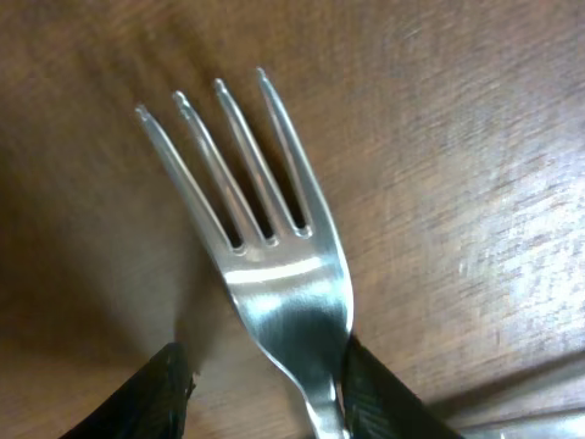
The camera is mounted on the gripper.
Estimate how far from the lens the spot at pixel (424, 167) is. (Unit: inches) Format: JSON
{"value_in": 3.1}
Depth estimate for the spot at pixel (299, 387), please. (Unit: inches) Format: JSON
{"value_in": 3.7}
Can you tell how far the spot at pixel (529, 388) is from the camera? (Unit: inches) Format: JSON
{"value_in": 3.9}
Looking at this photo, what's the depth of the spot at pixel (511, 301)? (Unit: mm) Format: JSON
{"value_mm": 90}
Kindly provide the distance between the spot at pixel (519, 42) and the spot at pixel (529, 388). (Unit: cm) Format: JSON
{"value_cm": 7.9}
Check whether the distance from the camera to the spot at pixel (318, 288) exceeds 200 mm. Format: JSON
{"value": false}
